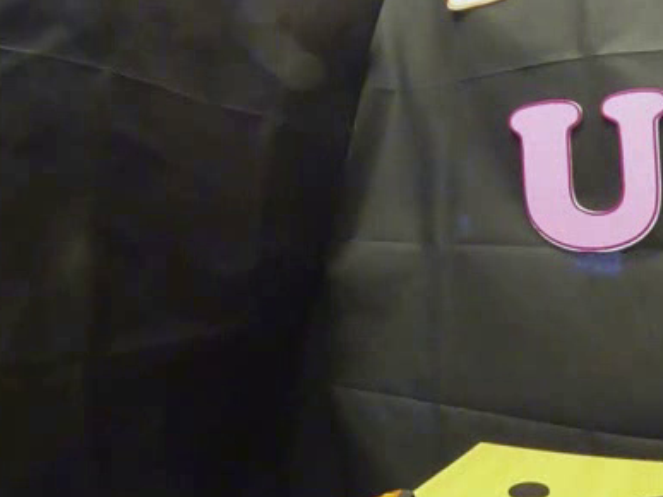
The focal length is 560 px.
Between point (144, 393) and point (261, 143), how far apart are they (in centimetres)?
49.5

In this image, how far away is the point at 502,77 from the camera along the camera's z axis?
3.106ft

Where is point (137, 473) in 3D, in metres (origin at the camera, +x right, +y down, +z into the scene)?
(-0.320, 0.359, 0.713)

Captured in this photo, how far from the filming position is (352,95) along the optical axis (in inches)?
44.29

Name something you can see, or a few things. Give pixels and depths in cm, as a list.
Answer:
- yellow wooden table [593, 473]: 57.5 cm

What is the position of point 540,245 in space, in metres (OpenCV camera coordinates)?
(0.352, -0.004, 0.869)

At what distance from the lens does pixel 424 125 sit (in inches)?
42.45

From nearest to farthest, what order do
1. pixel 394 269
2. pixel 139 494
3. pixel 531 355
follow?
pixel 139 494 → pixel 531 355 → pixel 394 269

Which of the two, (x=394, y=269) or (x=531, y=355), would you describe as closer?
(x=531, y=355)

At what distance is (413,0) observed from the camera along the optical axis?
1141 mm

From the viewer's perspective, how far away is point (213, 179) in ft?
2.800

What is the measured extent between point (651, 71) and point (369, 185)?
1.970 feet

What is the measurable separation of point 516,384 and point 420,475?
32.7 cm

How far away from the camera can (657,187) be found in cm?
71.8

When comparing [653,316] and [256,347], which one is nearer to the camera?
[653,316]

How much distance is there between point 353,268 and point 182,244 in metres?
0.400

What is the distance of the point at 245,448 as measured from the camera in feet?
2.970

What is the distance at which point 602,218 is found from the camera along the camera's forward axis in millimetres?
788
